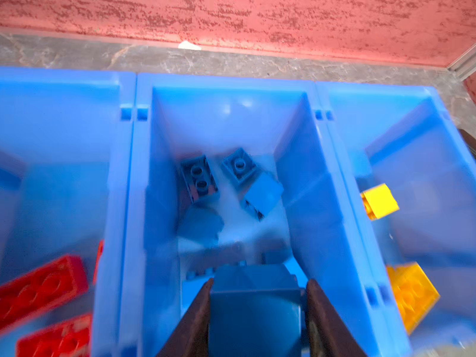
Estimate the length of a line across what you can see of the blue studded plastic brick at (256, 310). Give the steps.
Actual size ≈ 3.8 cm
Endpoints: (210, 310), (304, 310)
Size in the image = 304 - 210 = 94 px
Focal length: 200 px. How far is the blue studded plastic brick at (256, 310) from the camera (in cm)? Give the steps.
Depth = focal length * actual size / size in the image = 200 * 3.8 / 94 = 8.1 cm
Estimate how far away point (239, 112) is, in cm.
18.9
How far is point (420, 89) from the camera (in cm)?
21.9
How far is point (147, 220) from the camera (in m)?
0.125
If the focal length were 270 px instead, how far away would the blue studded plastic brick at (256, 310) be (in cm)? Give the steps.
Depth = focal length * actual size / size in the image = 270 * 3.8 / 94 = 10.9 cm
